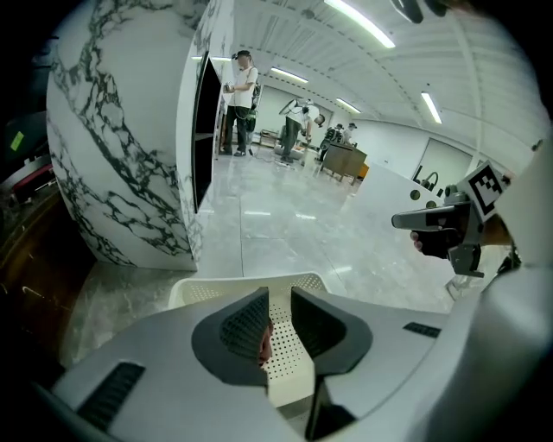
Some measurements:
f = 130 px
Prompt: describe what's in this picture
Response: a gripper is held over a plastic basket in a bright room with a shiny tiled floor, a marbled wall on the left and a few people in the background.

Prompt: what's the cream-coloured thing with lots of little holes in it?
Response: it's a plastic basket sitting on the floor.

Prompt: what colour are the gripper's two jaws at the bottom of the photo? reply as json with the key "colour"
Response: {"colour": "black"}

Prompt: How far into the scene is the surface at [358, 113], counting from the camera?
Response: around 4.145 m

